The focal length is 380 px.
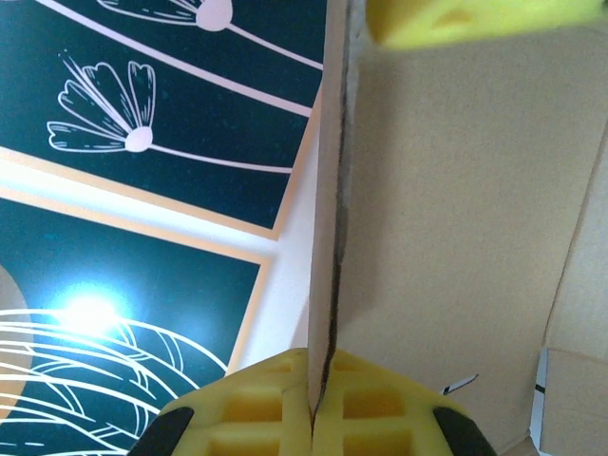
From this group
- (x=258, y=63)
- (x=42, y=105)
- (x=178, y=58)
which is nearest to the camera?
(x=42, y=105)

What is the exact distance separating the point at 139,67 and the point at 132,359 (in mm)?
296

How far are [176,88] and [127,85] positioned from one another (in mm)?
44

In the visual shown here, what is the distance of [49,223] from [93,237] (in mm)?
38

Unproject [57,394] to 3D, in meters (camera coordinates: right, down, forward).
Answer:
(-0.244, 0.164, 0.370)

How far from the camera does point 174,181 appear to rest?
387 millimetres

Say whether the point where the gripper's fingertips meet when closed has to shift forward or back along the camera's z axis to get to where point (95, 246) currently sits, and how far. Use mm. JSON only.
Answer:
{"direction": "forward", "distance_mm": 271}

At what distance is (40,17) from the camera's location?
0.319m

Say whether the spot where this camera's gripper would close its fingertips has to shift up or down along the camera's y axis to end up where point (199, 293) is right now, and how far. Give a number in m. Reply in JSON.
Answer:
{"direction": "down", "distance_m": 0.036}

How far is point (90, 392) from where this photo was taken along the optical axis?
0.383 m

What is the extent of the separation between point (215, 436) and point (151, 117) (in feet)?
1.205

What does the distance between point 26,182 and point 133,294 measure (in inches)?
5.59

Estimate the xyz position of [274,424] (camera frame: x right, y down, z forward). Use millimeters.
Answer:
(-5, 32, 61)

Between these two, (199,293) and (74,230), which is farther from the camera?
(199,293)

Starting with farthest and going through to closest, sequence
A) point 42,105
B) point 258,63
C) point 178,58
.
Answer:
1. point 258,63
2. point 178,58
3. point 42,105

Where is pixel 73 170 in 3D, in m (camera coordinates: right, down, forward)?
(-0.213, -0.055, 0.346)

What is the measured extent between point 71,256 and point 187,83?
0.671 ft

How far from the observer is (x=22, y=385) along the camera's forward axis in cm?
35.6

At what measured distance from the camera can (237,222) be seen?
0.423 meters

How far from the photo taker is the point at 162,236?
390mm

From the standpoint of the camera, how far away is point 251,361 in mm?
457

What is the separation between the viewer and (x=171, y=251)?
39.7cm

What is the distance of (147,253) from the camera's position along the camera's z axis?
0.387m

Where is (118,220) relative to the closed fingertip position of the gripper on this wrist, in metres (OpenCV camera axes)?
(-0.183, -0.043, 0.276)

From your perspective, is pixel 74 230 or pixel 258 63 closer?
pixel 74 230

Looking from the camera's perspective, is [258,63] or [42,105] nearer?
[42,105]

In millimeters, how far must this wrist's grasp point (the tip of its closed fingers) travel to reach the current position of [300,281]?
376
